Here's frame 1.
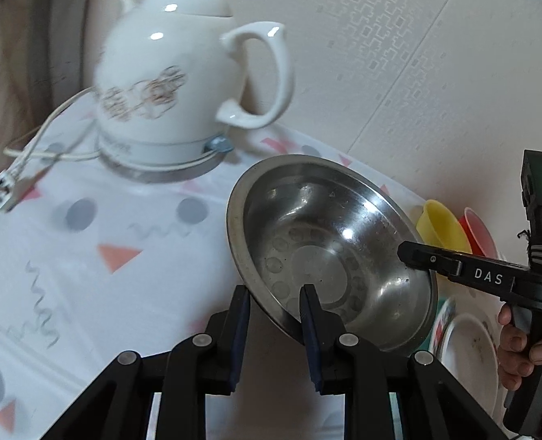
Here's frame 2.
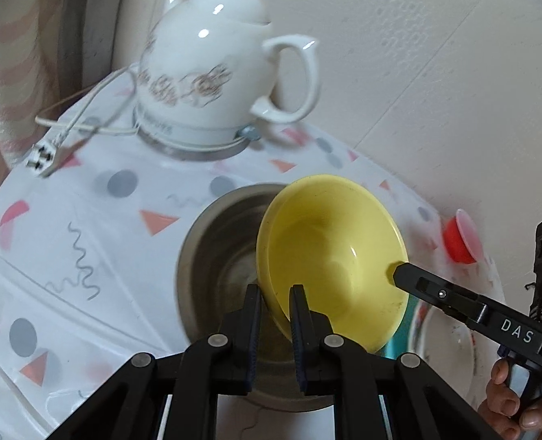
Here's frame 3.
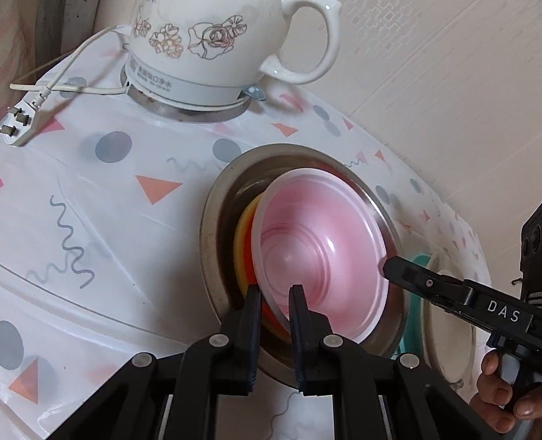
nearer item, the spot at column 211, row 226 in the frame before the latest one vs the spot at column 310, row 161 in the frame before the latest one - the spot at column 211, row 226 in the frame before the latest one
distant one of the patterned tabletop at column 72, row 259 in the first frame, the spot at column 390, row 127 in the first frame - the spot at column 390, row 127 in the first frame
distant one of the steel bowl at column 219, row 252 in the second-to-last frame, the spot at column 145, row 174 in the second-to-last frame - the spot at column 145, row 174 in the second-to-last frame
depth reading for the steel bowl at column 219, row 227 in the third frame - 4.9 inches
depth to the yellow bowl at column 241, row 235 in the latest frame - 5.2 inches
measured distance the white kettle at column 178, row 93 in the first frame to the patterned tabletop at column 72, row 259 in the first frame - 5.7 inches
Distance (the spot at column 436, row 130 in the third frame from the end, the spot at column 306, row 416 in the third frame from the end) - 16.0 inches
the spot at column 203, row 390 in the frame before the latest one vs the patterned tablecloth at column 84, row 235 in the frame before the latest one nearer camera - the spot at column 203, row 390 in the frame before the latest one
